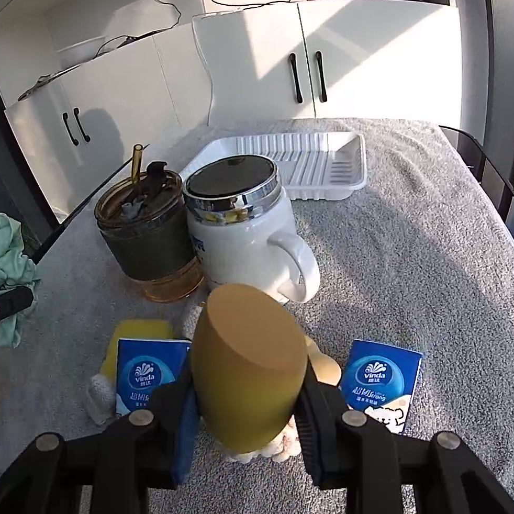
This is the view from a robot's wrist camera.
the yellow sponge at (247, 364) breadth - 3.4 cm.
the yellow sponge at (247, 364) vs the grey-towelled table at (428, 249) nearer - The yellow sponge.
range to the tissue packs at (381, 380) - 19.2 cm.
